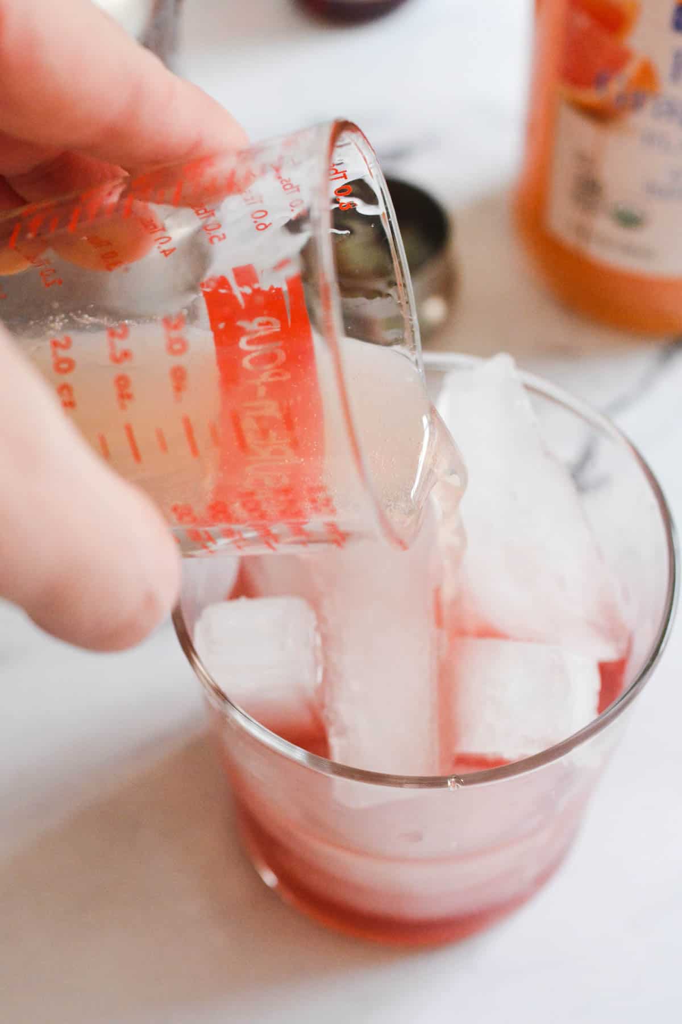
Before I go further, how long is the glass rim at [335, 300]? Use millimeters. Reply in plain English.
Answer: The longest visible dimension of the glass rim at [335, 300] is 53 millimeters.
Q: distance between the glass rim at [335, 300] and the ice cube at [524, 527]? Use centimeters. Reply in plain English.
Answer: distance from the glass rim at [335, 300] to the ice cube at [524, 527] is roughly 9.6 centimeters
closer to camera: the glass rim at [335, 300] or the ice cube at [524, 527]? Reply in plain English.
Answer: Between the glass rim at [335, 300] and the ice cube at [524, 527], the one that comes first in depth is the glass rim.
